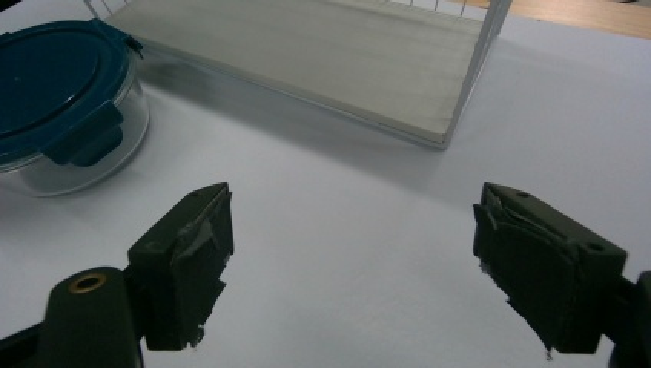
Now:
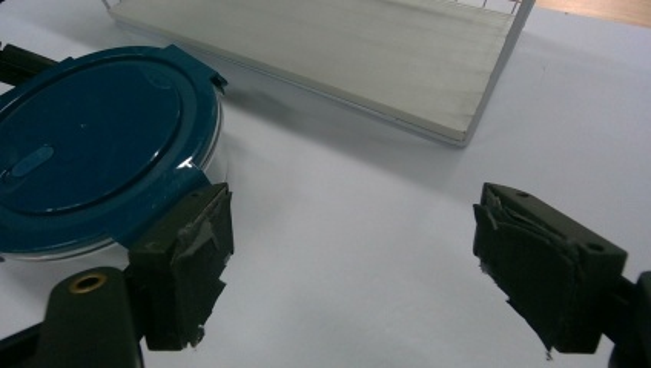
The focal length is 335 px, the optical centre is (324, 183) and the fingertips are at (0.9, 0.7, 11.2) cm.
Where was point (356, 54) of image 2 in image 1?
[339, 62]
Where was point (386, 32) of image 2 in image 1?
[368, 41]
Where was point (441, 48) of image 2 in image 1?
[421, 55]
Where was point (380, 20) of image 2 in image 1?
[362, 29]
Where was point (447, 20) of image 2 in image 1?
[427, 29]
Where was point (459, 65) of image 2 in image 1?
[439, 71]
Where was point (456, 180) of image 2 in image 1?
[438, 181]
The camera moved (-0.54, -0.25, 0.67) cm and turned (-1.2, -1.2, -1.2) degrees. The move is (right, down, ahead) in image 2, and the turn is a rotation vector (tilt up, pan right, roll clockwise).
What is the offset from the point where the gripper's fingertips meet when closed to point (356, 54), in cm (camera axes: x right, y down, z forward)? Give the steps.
Match in image 1: (339, 62)
Lens distortion: small
Without the rotation = (339, 62) rotated by (1.2, 1.2, 1.2) degrees = (349, 54)
Parallax in x = 349 - 356 = -7 px, too small to triangulate
Depth by eye: about 28.5 cm
Right of the camera = (x - centre x) * depth / focal length = (356 - 324) * 28.5 / 335 = 2.7 cm
Down from the camera = (y - centre y) * depth / focal length = (54 - 183) * 28.5 / 335 = -11.0 cm
From the fingertips = (right, down, depth) - fingertips = (2.7, -11.0, 28.5) - (0.9, 0.7, 11.2) = (1.8, -11.7, 17.3) cm
Would closing now pinch that exact spot? no
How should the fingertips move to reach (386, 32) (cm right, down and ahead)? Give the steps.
Match in image 1: (368, 41)
Lens distortion: small
Without the rotation = (368, 41) rotated by (1.2, 1.2, 1.2) degrees = (379, 33)
Parallax in x = 379 - 386 = -7 px, too small to triangulate
Depth by eye: about 29.6 cm
Right of the camera = (x - centre x) * depth / focal length = (386 - 324) * 29.6 / 335 = 5.5 cm
Down from the camera = (y - centre y) * depth / focal length = (32 - 183) * 29.6 / 335 = -13.3 cm
From the fingertips = (right, down, depth) - fingertips = (5.5, -13.3, 29.6) - (0.9, 0.7, 11.2) = (4.6, -14.0, 18.4) cm
Would closing now pinch that exact spot? no
